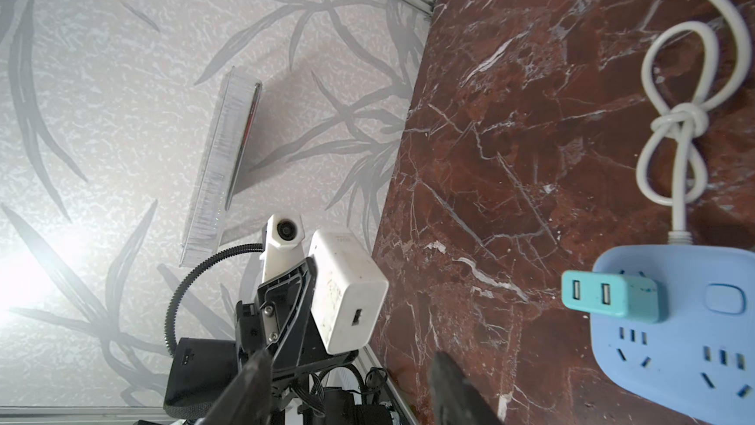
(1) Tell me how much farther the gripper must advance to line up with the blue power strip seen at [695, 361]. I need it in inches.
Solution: Approximately 2.2 inches
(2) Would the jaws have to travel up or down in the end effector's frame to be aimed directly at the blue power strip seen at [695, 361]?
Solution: Down
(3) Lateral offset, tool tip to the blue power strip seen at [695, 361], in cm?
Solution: Right: 22.0 centimetres
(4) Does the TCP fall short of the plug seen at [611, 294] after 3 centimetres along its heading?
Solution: Yes
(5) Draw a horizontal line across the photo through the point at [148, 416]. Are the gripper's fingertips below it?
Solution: No
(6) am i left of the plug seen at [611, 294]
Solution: Yes
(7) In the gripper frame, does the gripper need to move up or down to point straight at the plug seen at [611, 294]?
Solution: Down
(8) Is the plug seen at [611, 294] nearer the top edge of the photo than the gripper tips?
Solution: Yes
